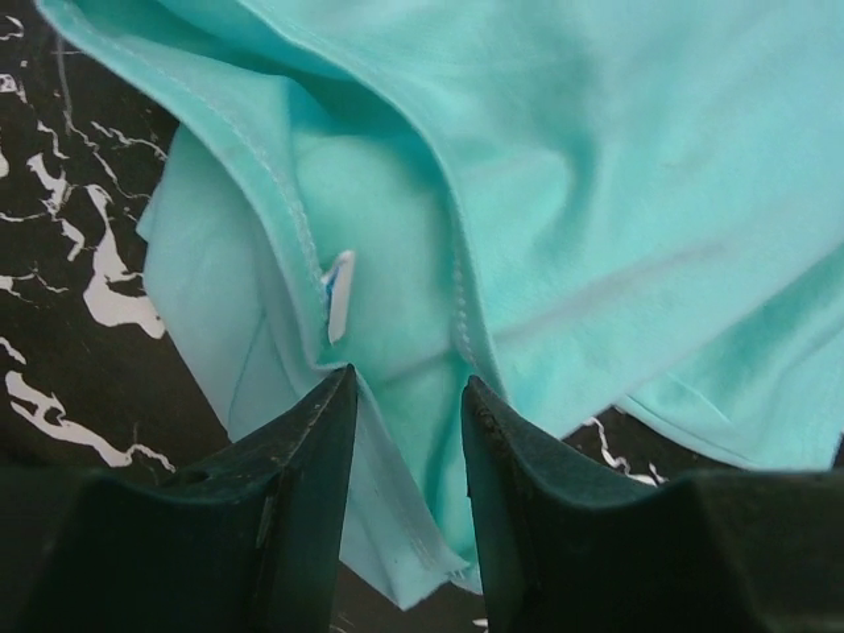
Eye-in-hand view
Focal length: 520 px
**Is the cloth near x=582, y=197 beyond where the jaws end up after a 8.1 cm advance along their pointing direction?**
No.

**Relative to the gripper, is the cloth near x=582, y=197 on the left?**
No.

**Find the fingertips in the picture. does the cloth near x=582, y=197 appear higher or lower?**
Higher.

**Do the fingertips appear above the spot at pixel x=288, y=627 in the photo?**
Yes.

